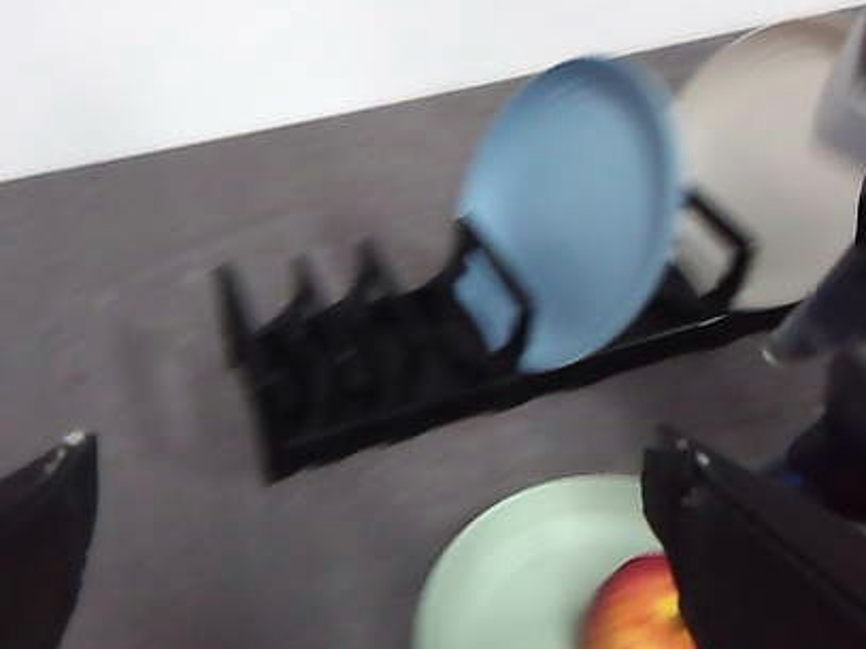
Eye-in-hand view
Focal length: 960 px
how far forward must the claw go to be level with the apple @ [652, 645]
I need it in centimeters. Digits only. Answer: 23.3
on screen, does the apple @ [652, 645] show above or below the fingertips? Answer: below
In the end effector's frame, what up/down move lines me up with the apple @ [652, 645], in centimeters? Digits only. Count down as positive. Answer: +23.9
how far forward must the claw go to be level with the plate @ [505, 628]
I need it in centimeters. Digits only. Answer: 28.0
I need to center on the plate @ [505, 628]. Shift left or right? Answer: right
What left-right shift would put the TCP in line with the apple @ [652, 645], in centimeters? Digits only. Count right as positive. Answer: +12.4
